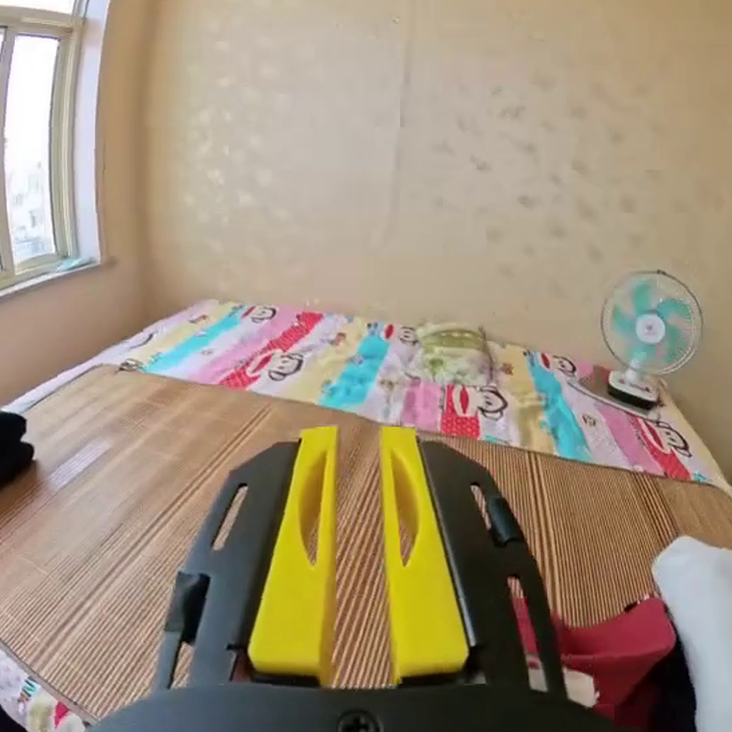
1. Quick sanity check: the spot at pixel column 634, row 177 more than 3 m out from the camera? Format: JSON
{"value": false}
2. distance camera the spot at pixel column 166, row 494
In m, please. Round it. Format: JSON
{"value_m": 0.7}
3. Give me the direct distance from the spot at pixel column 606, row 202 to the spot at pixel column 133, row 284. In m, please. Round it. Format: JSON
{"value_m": 2.6}
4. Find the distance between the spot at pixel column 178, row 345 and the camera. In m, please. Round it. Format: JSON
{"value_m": 1.5}
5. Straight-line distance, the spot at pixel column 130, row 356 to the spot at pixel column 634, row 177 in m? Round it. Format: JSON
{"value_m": 2.3}
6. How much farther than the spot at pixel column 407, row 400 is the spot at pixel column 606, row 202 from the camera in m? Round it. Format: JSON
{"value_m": 0.2}
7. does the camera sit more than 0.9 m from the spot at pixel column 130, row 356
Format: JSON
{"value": true}
